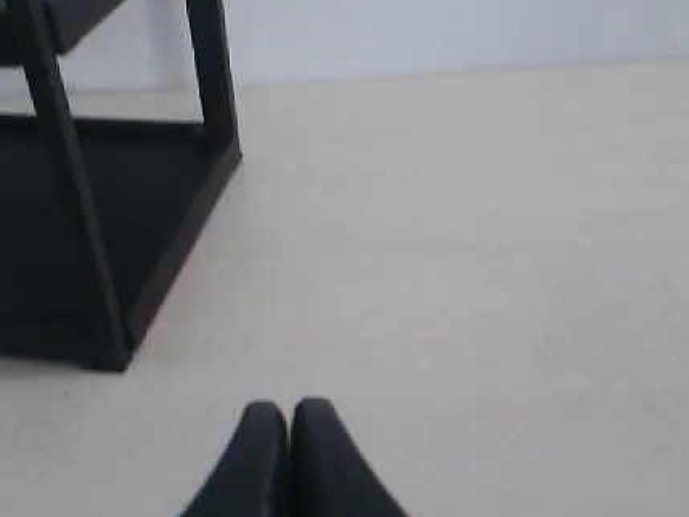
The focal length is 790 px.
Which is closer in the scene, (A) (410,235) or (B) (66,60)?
(A) (410,235)

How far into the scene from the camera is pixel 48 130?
32.5 cm

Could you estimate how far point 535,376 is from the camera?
387mm

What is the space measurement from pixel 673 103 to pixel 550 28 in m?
0.12

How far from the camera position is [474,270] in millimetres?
457

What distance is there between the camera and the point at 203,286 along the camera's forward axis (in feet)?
1.49

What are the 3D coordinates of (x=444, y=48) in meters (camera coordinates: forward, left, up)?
(0.669, -0.083, 0.176)

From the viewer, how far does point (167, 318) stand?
0.43 meters

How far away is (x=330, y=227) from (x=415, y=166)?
94mm

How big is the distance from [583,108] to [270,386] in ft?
1.20

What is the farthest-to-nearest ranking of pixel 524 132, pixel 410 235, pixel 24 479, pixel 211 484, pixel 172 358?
pixel 524 132 > pixel 410 235 > pixel 172 358 > pixel 24 479 > pixel 211 484

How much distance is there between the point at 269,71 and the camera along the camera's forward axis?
677 mm

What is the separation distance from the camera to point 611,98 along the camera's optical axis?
0.63 metres

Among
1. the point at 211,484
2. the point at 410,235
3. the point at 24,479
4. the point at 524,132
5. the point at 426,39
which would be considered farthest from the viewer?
the point at 426,39

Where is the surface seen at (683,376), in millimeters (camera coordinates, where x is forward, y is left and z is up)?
(384, -157, -55)

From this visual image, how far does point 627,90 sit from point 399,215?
0.25m

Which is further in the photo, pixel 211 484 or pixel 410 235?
pixel 410 235

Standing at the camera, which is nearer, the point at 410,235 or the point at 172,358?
the point at 172,358

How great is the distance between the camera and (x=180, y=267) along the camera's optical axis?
0.47 metres

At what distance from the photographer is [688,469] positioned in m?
0.34

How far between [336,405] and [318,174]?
223mm

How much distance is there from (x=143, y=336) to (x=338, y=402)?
4.49 inches

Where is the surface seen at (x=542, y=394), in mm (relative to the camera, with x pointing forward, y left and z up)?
(377, -91, -63)
